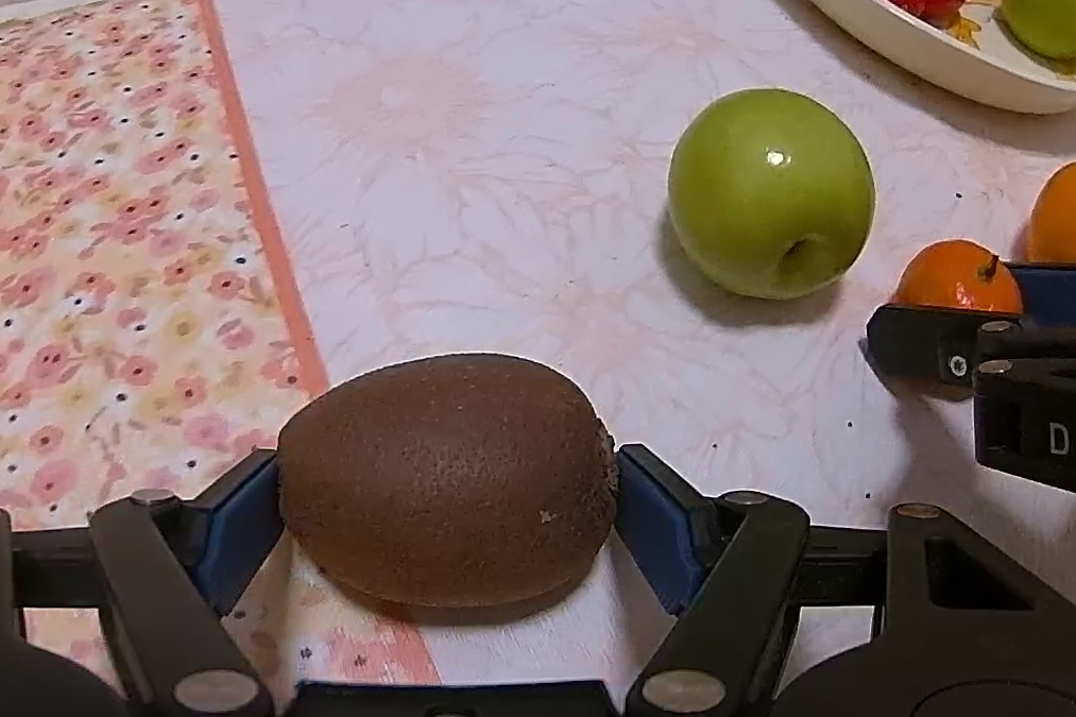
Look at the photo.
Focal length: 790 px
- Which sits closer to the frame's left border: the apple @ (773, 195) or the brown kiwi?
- the brown kiwi
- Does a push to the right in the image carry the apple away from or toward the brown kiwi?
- away from
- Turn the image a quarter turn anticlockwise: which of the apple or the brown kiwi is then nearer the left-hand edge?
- the apple
